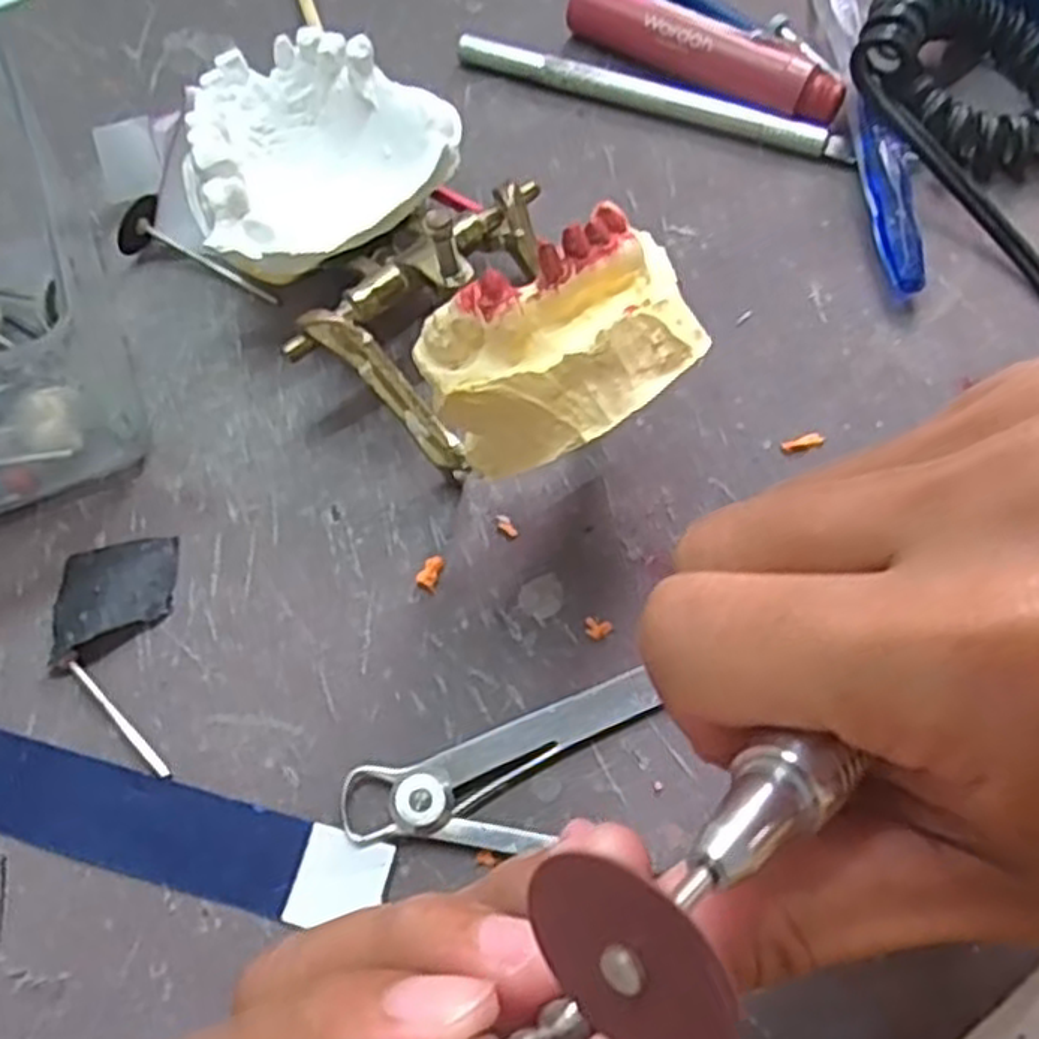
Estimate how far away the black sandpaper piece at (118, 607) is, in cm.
23.0
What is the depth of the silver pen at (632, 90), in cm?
28.8
